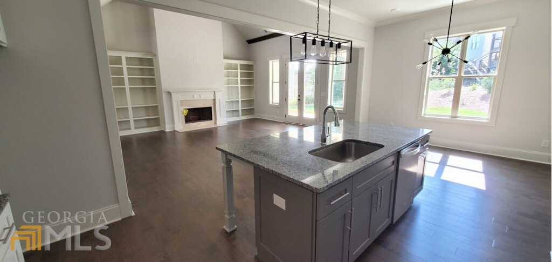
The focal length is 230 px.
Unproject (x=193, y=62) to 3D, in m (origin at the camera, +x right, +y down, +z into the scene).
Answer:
(-2.46, -2.04, 6.73)

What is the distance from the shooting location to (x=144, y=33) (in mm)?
6398

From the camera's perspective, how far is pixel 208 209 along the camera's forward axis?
250 centimetres

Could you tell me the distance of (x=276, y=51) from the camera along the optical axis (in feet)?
25.6

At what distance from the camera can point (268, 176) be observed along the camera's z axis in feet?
4.89

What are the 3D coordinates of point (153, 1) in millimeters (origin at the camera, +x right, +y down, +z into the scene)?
(-1312, -1384, 2434)

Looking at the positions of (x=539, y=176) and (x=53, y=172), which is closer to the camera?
(x=53, y=172)

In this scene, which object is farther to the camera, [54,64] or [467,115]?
[467,115]

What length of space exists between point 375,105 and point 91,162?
225 inches

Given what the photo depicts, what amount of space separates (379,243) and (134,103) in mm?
6981

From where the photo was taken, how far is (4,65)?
1.64m

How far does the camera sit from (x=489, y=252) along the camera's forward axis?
1.82 meters

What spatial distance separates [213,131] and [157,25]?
314 centimetres

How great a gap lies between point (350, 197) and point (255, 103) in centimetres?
795

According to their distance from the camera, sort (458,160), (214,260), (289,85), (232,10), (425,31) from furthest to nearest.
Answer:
1. (289,85)
2. (425,31)
3. (458,160)
4. (232,10)
5. (214,260)

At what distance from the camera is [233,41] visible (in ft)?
27.6

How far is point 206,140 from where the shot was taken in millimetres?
5523

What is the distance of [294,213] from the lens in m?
1.38

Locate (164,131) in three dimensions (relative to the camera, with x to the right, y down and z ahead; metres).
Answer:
(-3.21, 0.02, 6.54)

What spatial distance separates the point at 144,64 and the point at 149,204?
526cm

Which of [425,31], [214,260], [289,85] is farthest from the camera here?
[289,85]

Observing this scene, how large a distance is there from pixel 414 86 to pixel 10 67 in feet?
20.0

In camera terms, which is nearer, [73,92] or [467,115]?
[73,92]
